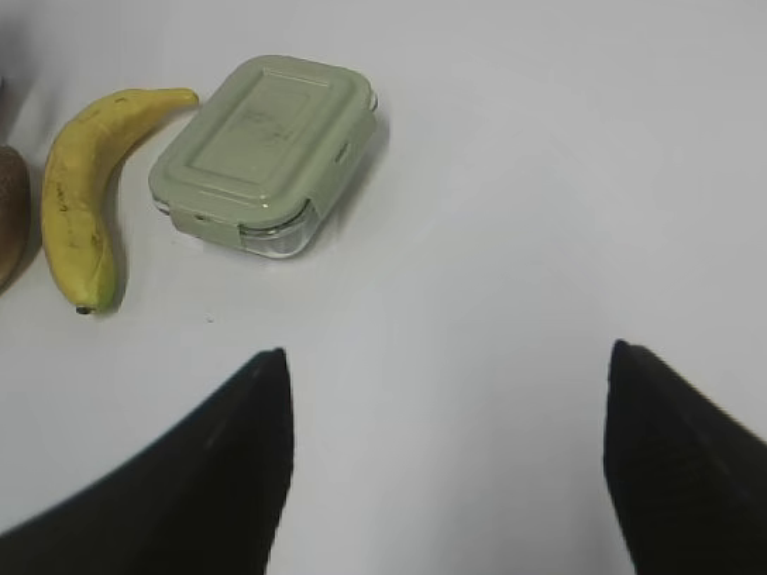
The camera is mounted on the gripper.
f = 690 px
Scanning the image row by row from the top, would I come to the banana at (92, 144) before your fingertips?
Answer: yes
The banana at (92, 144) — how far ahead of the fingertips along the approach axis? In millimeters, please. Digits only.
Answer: 364
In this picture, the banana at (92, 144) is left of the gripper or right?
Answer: left
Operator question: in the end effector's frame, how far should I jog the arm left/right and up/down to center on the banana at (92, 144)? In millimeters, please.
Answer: left by 232, down by 54
